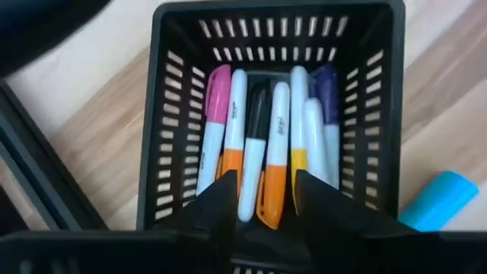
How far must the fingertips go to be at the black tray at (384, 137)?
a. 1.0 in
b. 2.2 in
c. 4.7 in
b. 2.2 in
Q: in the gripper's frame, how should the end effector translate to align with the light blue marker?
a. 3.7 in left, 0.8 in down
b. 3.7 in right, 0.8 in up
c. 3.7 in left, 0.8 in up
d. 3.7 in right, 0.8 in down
d. 3.7 in right, 0.8 in down
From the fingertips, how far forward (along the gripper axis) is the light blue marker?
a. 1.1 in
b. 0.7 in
b. 0.7 in
